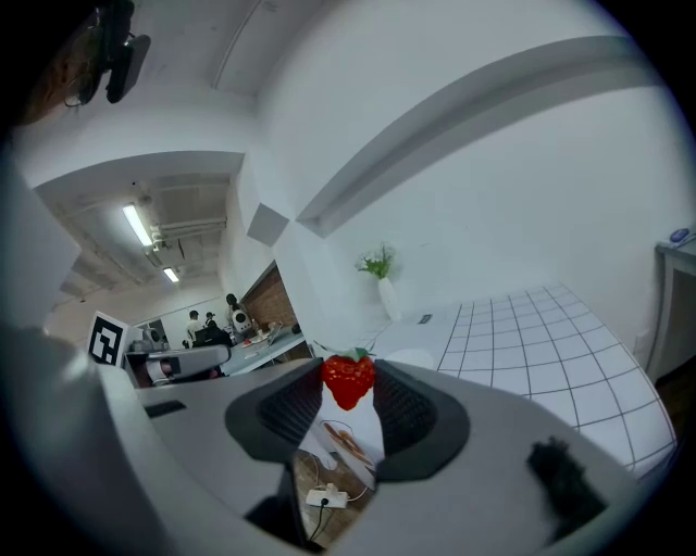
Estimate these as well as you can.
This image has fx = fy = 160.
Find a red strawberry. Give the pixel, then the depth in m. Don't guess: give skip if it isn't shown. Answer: x=349, y=380, 0.1 m
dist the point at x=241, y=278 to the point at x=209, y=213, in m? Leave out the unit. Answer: 1.5
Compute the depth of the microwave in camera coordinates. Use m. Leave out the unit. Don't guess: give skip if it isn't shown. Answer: skip
